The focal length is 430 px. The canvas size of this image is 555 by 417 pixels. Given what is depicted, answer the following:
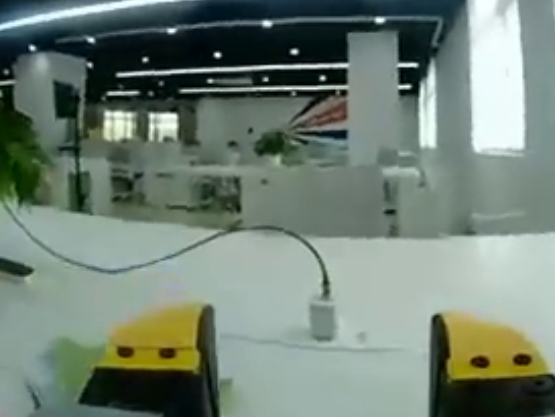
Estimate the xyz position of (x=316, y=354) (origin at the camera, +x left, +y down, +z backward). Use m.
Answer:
(-0.039, 0.172, -0.481)

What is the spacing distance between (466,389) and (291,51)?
18.075 feet

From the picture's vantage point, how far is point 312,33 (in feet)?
16.668

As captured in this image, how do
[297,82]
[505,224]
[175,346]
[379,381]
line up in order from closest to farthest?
1. [175,346]
2. [379,381]
3. [505,224]
4. [297,82]

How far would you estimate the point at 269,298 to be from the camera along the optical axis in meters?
0.673

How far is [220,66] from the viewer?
208.75 inches

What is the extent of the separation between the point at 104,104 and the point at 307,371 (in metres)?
5.552

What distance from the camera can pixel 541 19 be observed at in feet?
6.077

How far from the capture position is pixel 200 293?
27.16 inches

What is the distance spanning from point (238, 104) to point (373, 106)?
1682 millimetres

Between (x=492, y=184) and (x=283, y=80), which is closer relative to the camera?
(x=492, y=184)

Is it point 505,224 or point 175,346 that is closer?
point 175,346

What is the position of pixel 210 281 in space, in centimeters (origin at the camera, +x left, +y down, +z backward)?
(11.8, 13.1, -74.8)

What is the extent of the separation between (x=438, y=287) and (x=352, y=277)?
16.0 centimetres

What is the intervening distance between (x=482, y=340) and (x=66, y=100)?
170.51 inches

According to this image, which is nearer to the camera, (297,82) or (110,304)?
(110,304)

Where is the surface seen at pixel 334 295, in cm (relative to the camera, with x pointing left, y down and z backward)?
(-8.7, 14.2, -67.9)

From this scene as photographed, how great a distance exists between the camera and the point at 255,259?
914 mm

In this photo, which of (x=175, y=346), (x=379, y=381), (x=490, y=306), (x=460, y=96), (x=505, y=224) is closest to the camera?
(x=175, y=346)

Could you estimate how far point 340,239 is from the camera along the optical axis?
108.7 cm

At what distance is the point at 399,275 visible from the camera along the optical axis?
76.1 centimetres

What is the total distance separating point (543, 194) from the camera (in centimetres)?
199.6

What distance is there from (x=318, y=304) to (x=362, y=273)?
0.296m
